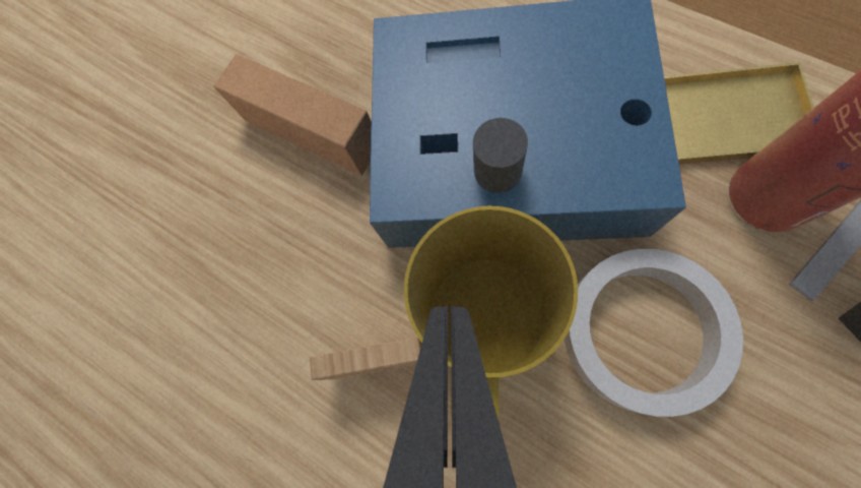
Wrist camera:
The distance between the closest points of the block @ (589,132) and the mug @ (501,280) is 1.1 cm.
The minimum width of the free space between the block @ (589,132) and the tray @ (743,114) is 1.3 cm.
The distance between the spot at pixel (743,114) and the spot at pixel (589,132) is 14.2 cm.
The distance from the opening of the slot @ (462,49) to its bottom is 0.6 cm.
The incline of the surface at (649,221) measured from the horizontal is 90 deg.
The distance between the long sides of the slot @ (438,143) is 1.3 cm.
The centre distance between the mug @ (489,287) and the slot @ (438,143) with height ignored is 10.3 cm.
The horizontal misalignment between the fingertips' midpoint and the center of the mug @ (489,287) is 2.8 cm.
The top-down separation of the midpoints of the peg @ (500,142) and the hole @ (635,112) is 9.1 cm.
